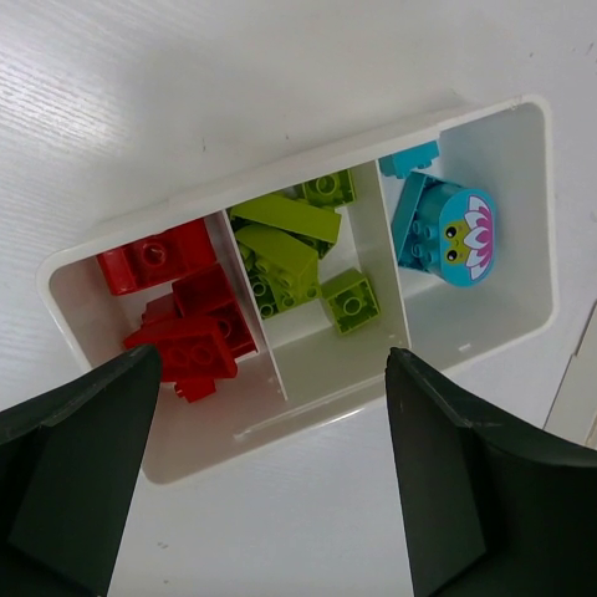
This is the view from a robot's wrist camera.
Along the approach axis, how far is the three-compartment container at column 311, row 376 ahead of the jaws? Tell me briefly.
Still 8.1 cm.
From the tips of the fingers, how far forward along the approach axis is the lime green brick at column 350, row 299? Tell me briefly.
About 12.9 cm along the axis.
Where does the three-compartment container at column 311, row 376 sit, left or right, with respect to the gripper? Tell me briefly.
The three-compartment container at column 311, row 376? right.
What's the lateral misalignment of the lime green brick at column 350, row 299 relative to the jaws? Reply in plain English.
For the lime green brick at column 350, row 299: 4.9 cm to the right.
